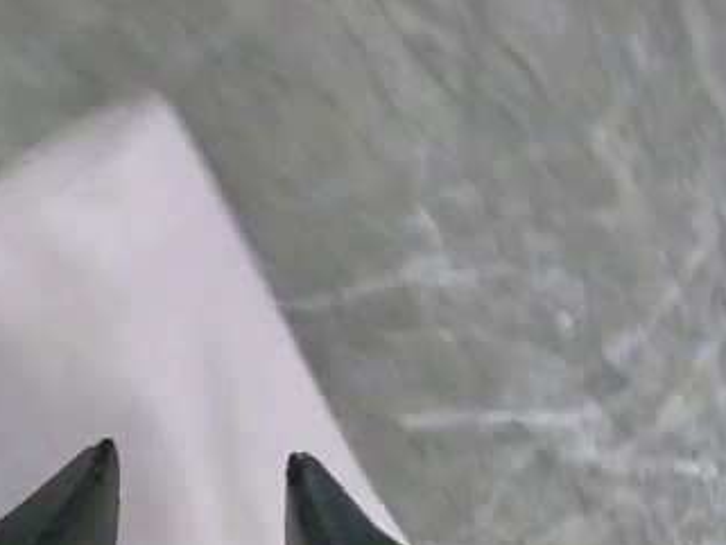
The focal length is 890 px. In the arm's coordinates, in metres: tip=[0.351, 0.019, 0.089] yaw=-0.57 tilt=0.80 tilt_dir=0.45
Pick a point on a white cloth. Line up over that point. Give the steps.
White cloth: at (75, 304)
Going straight down, the gripper lands at: (63, 375)
Gap right in the image ≈ 0.003 m
Gap up in the image ≈ 0.017 m
Image right, in the arm's axes = (cos(yaw), sin(yaw)) = (cos(-0.57), sin(-0.57)) = (0.842, -0.540)
Image up, in the arm's axes = (-sin(yaw), cos(yaw)) = (0.540, 0.842)
Move = gap right × image right + gap up × image up = 0.003 × (0.842, -0.540) + 0.017 × (0.540, 0.842) = (0.012, 0.013) m
Goal = tip + move = (0.351, 0.019) + (0.012, 0.013) = (0.363, 0.032) m
Length of the move = √(0.012² + 0.013²) = 0.018 m
Lined up before moving (within 0.02 m)? 0.018 < 0.02, so yes
